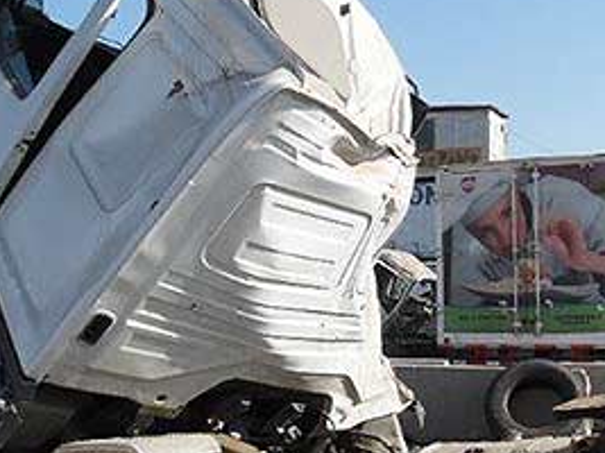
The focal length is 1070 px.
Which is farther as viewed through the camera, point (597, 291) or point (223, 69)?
point (597, 291)

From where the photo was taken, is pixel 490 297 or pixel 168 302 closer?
pixel 168 302

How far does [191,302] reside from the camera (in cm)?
439

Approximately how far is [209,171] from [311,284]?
889mm

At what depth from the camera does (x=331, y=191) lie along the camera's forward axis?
456 cm

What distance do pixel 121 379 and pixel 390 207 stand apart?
154 cm

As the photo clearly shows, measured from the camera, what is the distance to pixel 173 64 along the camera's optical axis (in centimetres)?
432

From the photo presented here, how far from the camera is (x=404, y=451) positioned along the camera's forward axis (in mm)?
5471

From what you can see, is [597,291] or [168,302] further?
[597,291]

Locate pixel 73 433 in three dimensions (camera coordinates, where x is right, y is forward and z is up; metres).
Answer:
(-1.01, 4.76, -0.92)

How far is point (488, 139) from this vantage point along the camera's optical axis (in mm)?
27375

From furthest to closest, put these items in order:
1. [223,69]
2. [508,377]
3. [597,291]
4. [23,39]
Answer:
[597,291], [508,377], [23,39], [223,69]

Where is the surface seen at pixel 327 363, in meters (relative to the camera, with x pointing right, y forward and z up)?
(0.12, 4.95, -0.64)

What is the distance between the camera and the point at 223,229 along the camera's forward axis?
4.27m

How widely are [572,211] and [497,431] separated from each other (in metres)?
5.97

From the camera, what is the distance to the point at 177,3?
431cm

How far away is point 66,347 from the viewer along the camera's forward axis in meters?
4.29

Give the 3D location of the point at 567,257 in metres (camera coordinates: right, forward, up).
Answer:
(3.30, 13.12, -0.38)

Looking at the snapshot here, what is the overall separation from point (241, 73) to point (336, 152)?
567mm

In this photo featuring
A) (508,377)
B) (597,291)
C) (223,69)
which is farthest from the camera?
(597,291)

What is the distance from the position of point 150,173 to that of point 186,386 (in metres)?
0.96

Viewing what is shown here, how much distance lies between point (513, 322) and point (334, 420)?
870cm

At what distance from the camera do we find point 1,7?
5147 millimetres
